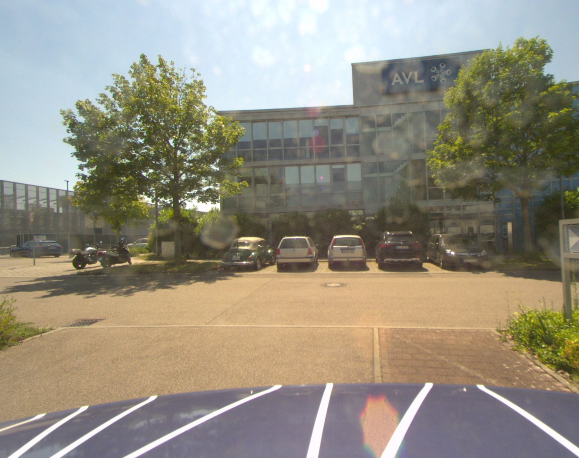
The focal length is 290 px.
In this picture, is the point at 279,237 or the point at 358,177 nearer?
the point at 279,237

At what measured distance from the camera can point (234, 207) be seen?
2354 centimetres

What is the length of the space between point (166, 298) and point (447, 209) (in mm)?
20993

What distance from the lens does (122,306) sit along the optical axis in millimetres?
7962

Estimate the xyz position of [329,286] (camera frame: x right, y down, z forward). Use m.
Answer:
(1.41, 1.89, 9.61)

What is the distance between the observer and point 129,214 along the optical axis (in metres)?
23.4

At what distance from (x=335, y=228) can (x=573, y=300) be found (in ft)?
49.3

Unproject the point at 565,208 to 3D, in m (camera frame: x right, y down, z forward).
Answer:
(15.85, -1.24, 14.79)

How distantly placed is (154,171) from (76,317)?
10023 millimetres

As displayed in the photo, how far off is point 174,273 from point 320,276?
608cm

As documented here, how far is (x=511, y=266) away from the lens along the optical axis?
11377mm

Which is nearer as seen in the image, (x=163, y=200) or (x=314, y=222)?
(x=163, y=200)

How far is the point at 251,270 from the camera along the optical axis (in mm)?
13991

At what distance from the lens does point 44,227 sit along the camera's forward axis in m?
44.9

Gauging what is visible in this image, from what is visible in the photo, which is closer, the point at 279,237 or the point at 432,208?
the point at 279,237

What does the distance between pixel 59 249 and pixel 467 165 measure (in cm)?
3198

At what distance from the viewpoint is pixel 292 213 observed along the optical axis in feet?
66.1

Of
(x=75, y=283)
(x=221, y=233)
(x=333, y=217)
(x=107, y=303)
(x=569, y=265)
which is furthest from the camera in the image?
(x=221, y=233)

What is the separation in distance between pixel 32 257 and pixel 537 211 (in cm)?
3953

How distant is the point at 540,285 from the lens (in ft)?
26.8

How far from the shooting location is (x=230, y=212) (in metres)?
23.3

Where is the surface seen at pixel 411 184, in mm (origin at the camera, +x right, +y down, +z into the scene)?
(9258, -3353, 21008)

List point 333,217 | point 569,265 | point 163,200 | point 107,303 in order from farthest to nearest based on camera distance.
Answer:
point 333,217, point 163,200, point 107,303, point 569,265
